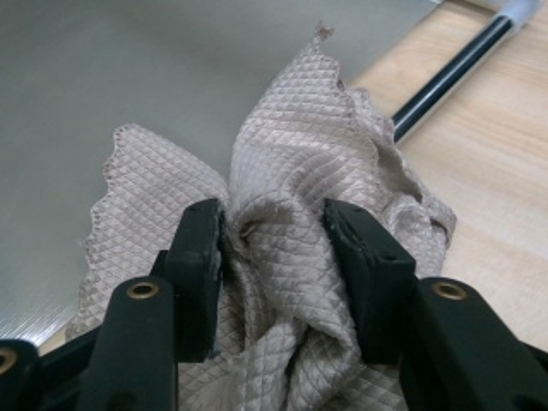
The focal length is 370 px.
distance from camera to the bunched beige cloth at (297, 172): 0.100 m.
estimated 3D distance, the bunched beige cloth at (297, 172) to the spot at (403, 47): 0.114 m.
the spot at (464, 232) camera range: 0.120 m.
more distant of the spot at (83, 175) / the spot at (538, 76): The spot at (538, 76).
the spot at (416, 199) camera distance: 0.111 m.
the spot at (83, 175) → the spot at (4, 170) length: 0.038 m.
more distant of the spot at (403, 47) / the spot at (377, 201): The spot at (403, 47).
